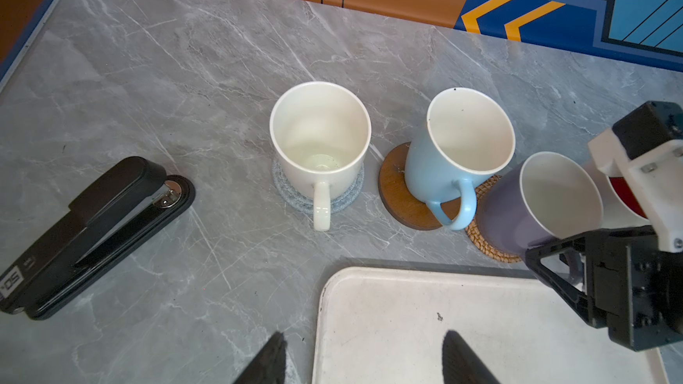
Does the ray from the fingers go within 3 centimetres of the white cup @ x=319, y=126? Yes or no?

no

How distant is the rattan coaster @ x=501, y=256 from the gripper fingertips? In centimeters, please.

approximately 27.5 centimetres

can u tell if the brown disc coaster @ x=412, y=214 is left or right of gripper

right

The white cup @ x=319, y=126: how far in front of the fingers, along the direction the hand points? In centimeters, please.

approximately 21.0 centimetres

How far does the TCP still need to travel forward to reach the level of the light blue cup @ x=441, y=158? In centimeters, please.

approximately 14.9 centimetres

Is the light blue cup @ x=441, y=158 to the gripper's left or to its right?

right

